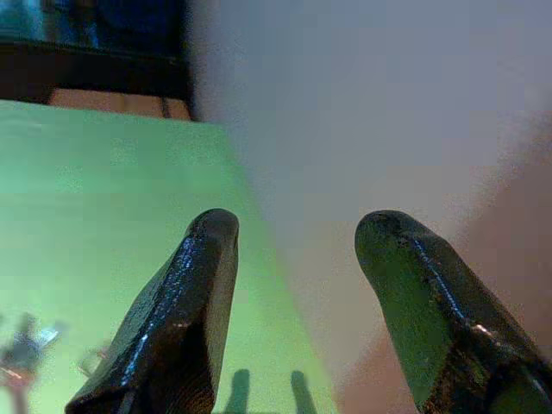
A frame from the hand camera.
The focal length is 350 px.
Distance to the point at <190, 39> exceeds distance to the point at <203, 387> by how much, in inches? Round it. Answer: About 30 inches.
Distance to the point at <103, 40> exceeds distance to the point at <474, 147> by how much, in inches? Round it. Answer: About 28 inches.
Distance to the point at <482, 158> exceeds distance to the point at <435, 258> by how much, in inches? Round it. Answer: About 3 inches.
